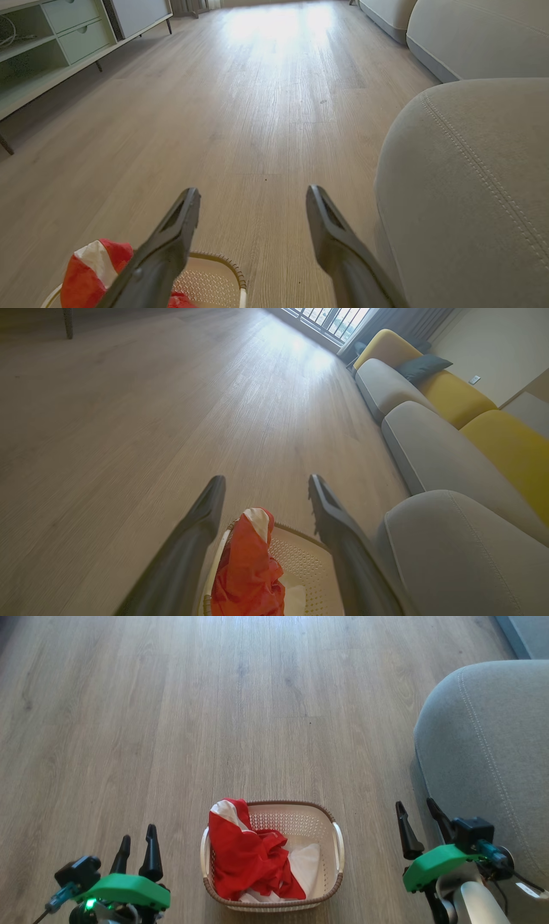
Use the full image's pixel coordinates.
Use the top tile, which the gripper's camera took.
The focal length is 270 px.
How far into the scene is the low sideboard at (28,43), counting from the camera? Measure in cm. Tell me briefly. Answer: Around 107.8 cm.
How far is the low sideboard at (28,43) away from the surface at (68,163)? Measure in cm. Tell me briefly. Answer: My estimate is 64.2 cm.
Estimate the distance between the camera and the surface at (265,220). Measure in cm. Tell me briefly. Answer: Depth: 69.0 cm.
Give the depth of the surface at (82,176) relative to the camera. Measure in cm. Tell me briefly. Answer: The camera is 87.4 cm from the surface at (82,176).
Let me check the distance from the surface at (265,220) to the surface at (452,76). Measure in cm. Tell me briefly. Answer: ~91.8 cm
